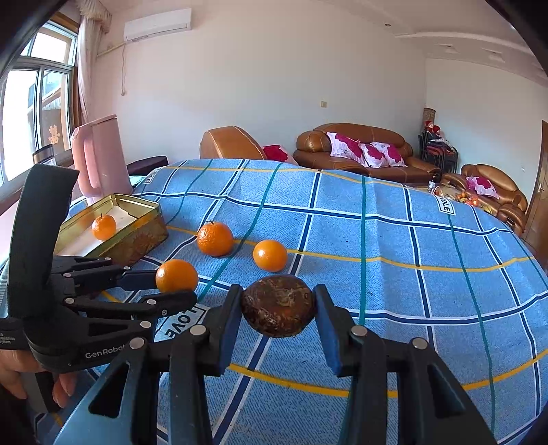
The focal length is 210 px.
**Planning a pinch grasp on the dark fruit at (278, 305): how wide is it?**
0.038 m.

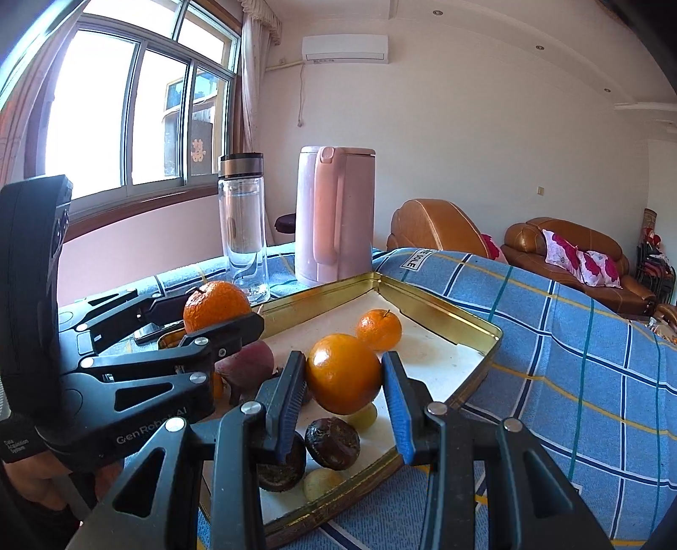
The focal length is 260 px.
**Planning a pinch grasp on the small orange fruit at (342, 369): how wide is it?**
0.032 m.

